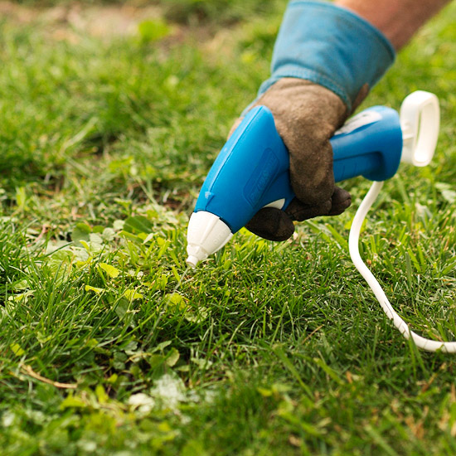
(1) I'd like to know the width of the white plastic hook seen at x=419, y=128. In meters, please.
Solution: Roughly 0.031 meters
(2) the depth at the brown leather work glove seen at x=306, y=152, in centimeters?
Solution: Roughly 58.5 centimeters
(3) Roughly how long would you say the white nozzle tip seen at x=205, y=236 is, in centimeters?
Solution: Roughly 3.8 centimeters
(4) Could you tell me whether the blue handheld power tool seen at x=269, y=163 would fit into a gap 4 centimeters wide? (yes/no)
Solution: No
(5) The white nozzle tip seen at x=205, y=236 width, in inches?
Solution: Roughly 1.0 inches
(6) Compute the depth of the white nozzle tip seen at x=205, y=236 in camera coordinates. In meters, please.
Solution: Roughly 0.553 meters
